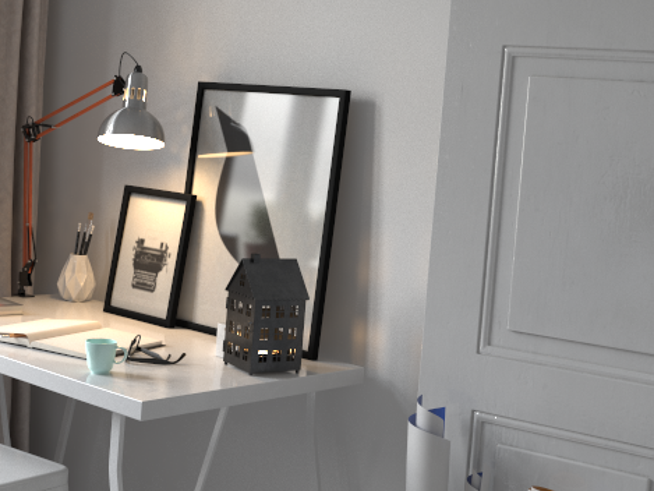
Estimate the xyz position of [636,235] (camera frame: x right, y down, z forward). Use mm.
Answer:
(566, -20, 2264)

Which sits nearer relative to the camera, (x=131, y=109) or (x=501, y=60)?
(x=501, y=60)

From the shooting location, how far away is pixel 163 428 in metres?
3.29

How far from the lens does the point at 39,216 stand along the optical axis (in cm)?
363

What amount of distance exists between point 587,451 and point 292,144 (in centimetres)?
100

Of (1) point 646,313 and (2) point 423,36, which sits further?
(2) point 423,36

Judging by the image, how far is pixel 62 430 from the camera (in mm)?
3448

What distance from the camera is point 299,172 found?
286cm

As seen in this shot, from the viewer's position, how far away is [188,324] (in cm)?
307

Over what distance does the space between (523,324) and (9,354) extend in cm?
107

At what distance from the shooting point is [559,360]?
2359 millimetres

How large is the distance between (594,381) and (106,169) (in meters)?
1.63

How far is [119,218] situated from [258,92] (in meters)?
0.55

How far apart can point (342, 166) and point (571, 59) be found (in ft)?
2.29

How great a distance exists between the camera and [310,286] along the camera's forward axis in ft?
9.27

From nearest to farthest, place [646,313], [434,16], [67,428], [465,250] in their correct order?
1. [646,313]
2. [465,250]
3. [434,16]
4. [67,428]

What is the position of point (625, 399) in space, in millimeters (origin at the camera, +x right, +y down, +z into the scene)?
(548, 282, 2291)

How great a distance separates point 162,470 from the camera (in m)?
3.29

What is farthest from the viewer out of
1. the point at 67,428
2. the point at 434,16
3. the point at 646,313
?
the point at 67,428

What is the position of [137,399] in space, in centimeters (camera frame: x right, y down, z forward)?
(-35, 28, 231)

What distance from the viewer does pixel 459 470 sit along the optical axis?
2.48 m

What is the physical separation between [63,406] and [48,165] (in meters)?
0.70
